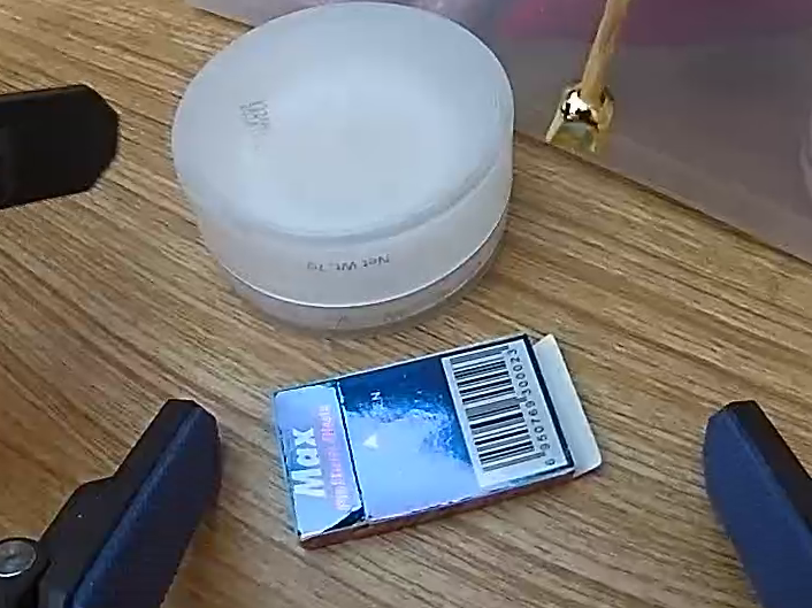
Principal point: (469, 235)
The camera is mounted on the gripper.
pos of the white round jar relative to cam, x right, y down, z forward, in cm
(-1.9, -1.2, 12.1)
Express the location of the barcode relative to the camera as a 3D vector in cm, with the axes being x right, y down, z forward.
(0.8, 3.1, 11.6)
